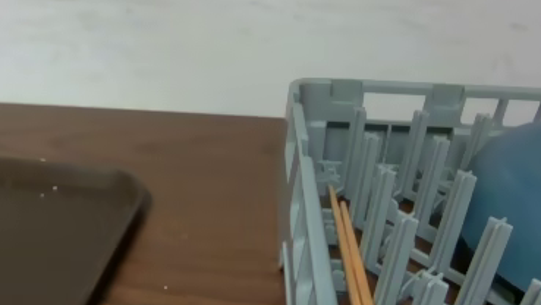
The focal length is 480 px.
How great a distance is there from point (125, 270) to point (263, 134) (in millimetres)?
275

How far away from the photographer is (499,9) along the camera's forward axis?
0.559 meters

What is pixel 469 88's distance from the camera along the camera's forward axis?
466 mm

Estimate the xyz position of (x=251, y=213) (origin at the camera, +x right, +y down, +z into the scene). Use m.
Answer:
(-0.018, 0.055, 0.430)

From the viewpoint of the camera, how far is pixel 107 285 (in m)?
0.334

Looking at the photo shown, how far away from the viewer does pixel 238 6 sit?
559mm

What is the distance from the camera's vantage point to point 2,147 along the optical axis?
0.505m

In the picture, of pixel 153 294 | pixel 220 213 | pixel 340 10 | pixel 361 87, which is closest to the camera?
pixel 153 294

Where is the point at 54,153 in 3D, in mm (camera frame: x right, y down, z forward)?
(-236, 0, 503)

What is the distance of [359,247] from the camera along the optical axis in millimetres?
360

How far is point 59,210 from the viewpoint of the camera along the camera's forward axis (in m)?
0.405

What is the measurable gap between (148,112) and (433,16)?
36.0 centimetres

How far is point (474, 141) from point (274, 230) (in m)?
0.197

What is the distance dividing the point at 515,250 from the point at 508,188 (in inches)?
1.65

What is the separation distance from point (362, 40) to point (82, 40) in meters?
0.338

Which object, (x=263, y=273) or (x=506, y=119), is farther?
(x=506, y=119)

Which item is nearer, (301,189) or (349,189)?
(301,189)

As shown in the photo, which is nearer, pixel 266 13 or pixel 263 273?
pixel 263 273

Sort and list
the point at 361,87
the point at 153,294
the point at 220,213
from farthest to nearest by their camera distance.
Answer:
the point at 361,87 → the point at 220,213 → the point at 153,294

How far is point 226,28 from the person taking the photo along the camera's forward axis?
57.0 centimetres

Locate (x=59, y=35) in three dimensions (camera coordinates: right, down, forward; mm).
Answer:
(-261, -144, 574)

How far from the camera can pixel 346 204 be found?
445 millimetres
